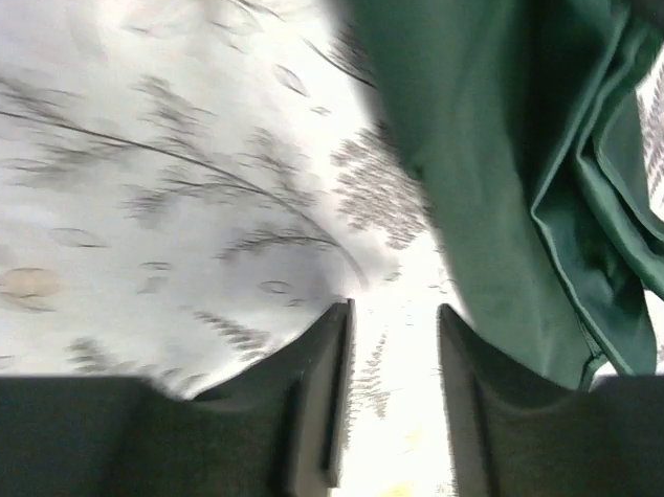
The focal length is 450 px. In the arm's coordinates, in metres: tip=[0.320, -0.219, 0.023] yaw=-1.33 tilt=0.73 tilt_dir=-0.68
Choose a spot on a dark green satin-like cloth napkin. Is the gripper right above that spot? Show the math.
Dark green satin-like cloth napkin: at (509, 70)
Spot straight below the gripper: (370, 289)
Gap right in the image ≈ 0.057 m
Gap up in the image ≈ 0.070 m
Image right, in the arm's axes = (cos(yaw), sin(yaw)) = (cos(-1.33), sin(-1.33)) = (0.238, -0.971)
Image up, in the arm's axes = (-sin(yaw), cos(yaw)) = (0.971, 0.238)
Move = gap right · image right + gap up · image up = 0.057 · (0.238, -0.971) + 0.070 · (0.971, 0.238) = (0.082, -0.039) m
Target = tip + move = (0.320, -0.219) + (0.082, -0.039) = (0.402, -0.258) m
Distance to move = √(0.082² + (-0.039)²) = 0.091 m
Lined up (within 0.02 m)? 0.091 ≥ 0.02, so no
